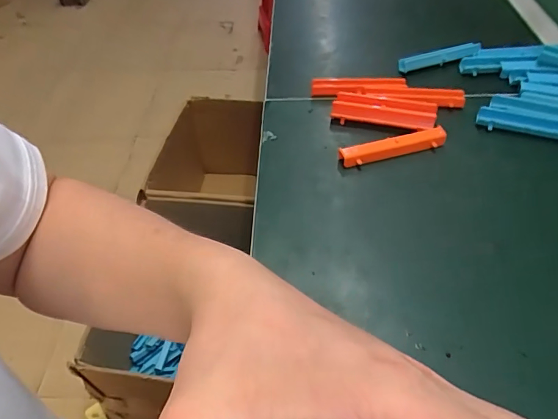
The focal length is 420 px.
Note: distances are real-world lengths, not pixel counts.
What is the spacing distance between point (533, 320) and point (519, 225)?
100mm

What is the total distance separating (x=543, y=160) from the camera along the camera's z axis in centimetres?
45.4

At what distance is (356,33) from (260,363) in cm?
62.6

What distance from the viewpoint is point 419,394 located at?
0.128m

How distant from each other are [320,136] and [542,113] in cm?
25.0

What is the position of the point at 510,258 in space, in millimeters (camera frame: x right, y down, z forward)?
(205, 43, 372)

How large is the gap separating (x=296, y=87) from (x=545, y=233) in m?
0.329

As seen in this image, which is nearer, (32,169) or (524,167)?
(32,169)

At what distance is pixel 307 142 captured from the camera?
0.482 metres

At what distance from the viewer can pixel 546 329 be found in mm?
324

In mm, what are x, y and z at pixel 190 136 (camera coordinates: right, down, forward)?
(-262, -215, 1240)

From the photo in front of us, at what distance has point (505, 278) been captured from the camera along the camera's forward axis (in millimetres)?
359

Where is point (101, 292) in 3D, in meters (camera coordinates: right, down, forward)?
(-0.107, 0.050, 0.253)

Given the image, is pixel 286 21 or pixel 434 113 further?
pixel 286 21

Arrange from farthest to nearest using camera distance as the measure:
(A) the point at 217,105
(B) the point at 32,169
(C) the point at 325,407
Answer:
(A) the point at 217,105, (B) the point at 32,169, (C) the point at 325,407

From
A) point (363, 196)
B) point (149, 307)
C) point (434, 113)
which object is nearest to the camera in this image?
point (149, 307)

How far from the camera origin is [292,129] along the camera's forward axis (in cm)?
50.2

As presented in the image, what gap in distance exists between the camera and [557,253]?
0.370m

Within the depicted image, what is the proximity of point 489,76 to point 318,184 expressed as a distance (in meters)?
0.303

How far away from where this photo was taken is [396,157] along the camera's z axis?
1.500ft

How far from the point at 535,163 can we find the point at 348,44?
12.83 inches

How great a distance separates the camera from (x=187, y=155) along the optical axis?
49.03 inches

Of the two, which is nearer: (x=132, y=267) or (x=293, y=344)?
(x=293, y=344)
